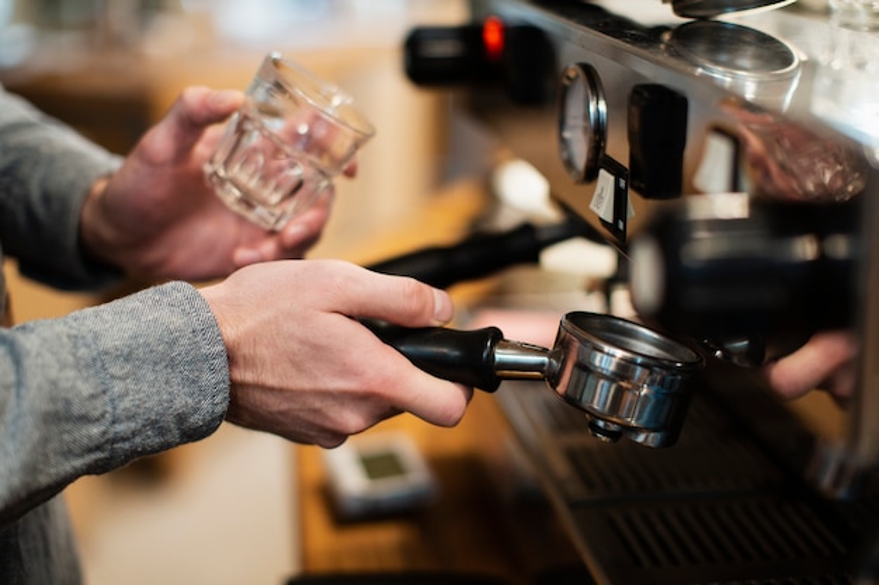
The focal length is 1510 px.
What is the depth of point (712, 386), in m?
0.93
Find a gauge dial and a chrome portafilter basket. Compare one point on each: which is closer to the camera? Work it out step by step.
Gauge dial: pixel (582, 121), depth ≈ 74.1 cm
Chrome portafilter basket: pixel (572, 371), depth ≈ 66.5 cm
Comparison: 66.5 < 74.1
Closer to the camera: chrome portafilter basket
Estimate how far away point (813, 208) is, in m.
0.59
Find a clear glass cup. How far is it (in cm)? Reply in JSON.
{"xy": [285, 143], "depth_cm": 87.8}
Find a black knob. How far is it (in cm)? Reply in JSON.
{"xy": [749, 275], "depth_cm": 58.6}
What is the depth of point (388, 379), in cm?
71.4
